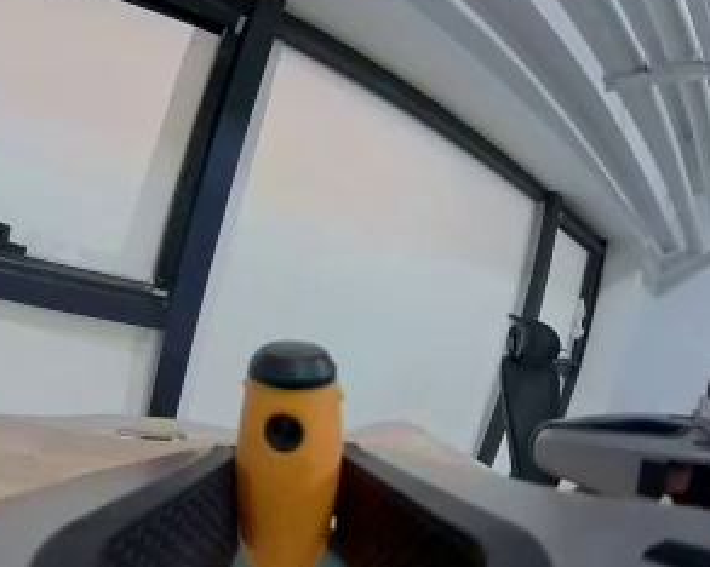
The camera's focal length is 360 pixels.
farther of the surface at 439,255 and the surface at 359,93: The surface at 439,255.
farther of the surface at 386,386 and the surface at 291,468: The surface at 386,386.
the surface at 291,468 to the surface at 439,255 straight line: 135.1 centimetres.
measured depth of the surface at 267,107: 89.3 centimetres.
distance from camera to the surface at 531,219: 178.6 centimetres.
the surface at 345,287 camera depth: 113.2 centimetres.
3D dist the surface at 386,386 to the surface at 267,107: 99.8 centimetres.
